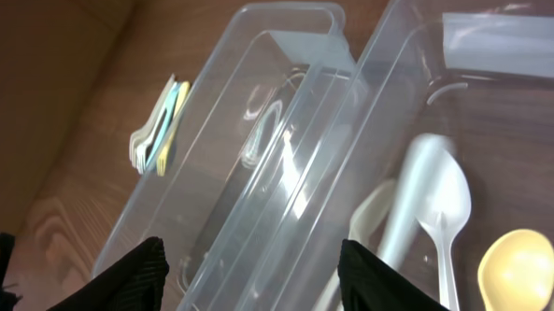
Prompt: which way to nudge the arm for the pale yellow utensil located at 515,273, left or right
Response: Easy: right.

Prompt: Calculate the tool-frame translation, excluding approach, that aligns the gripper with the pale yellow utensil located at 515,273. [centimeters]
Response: You'd move 15.6 centimeters to the right and 7.4 centimeters down.

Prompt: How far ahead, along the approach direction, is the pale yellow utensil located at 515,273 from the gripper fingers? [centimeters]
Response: Around 5.9 centimeters to go.

